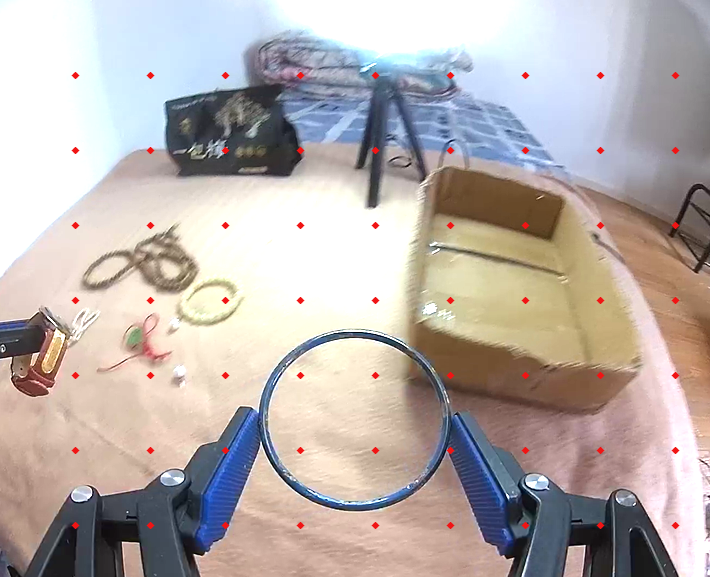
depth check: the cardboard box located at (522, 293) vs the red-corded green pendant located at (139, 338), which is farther The cardboard box
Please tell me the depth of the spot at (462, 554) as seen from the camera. 13.6 cm
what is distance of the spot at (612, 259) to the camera 37.1 cm
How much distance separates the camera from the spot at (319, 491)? 16.8 cm
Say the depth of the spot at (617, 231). 112.7 cm
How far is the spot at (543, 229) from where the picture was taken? 36.4 cm
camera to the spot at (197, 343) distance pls 24.9 cm
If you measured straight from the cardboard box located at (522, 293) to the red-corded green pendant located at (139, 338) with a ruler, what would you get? 35.5 cm
